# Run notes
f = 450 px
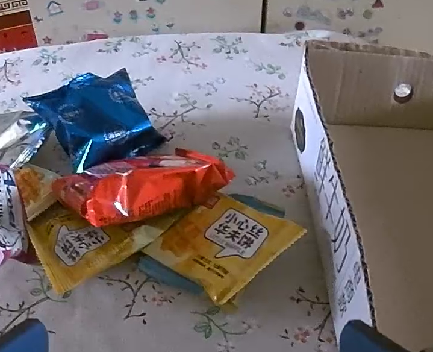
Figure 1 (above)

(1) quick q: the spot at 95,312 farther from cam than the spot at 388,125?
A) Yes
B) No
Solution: B)
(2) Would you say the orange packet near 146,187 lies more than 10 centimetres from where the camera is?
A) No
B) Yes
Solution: B)
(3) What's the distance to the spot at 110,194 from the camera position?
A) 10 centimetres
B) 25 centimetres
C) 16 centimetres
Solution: B)
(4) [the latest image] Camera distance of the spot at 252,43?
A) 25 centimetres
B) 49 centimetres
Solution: B)
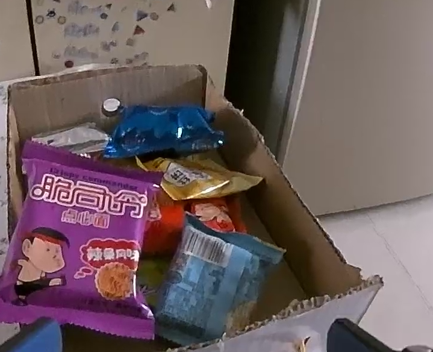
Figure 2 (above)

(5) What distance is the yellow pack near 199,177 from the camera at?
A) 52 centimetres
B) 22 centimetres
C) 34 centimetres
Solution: C)
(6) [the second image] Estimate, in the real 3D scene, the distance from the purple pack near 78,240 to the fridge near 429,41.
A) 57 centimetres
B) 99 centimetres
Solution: A)
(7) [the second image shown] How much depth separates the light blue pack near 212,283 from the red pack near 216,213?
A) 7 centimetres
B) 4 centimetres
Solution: B)
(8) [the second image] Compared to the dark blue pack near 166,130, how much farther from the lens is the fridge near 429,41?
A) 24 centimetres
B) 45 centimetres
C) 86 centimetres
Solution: A)
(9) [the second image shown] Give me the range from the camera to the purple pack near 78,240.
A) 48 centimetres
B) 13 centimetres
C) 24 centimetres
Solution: C)
